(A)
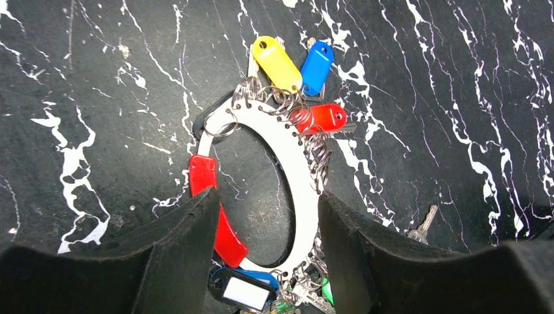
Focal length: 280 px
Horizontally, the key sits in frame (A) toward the right.
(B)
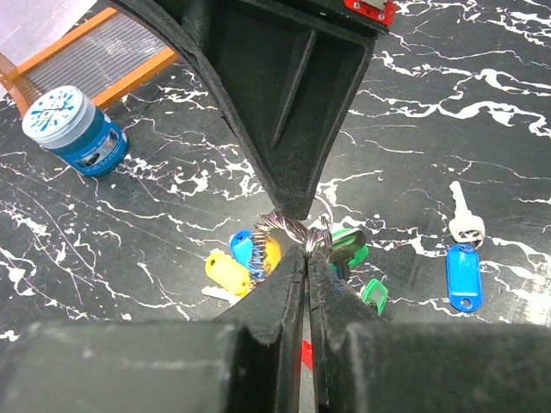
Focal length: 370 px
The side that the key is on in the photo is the right.
